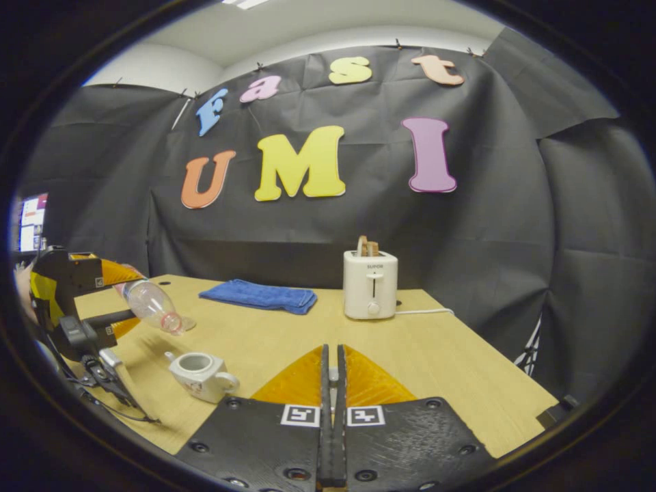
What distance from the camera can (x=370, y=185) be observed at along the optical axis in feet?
2.196

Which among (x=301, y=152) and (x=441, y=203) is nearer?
(x=441, y=203)

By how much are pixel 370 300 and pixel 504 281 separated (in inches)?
17.92

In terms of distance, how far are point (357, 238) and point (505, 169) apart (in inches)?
22.69

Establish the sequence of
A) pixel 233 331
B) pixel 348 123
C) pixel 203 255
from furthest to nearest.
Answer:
pixel 203 255
pixel 348 123
pixel 233 331

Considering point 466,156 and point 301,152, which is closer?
point 466,156

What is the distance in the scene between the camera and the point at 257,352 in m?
0.321

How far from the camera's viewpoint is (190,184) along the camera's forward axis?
88.5cm

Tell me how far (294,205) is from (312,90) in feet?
2.091

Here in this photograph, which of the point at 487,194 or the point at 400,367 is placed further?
the point at 487,194

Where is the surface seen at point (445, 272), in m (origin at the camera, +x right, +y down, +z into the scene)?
(0.377, 0.097, 0.625)

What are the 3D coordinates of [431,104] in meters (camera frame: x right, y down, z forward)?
(0.369, -0.594, 0.566)

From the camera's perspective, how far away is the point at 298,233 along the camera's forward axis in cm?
75.1

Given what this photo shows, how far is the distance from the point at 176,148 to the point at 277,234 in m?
0.926

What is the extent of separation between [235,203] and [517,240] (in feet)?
3.384

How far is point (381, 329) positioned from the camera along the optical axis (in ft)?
1.378

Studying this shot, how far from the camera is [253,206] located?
0.799m

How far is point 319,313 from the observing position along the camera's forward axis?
53.2cm

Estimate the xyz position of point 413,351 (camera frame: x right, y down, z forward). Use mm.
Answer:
(146, 207, 315)

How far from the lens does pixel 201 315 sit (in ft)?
1.497

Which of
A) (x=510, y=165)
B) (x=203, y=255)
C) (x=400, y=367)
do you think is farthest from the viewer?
(x=203, y=255)

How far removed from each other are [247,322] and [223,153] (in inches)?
33.74

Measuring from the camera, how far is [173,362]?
168mm
